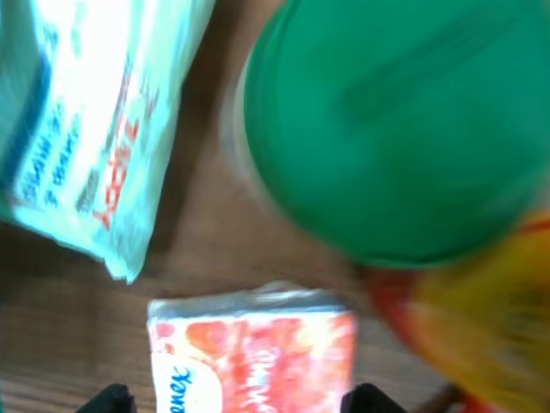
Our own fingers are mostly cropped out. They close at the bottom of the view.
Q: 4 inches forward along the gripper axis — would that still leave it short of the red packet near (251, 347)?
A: No
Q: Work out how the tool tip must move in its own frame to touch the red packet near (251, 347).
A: 0.1 inches right, 0.9 inches down and 1.9 inches forward
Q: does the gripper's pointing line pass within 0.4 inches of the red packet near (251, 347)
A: No
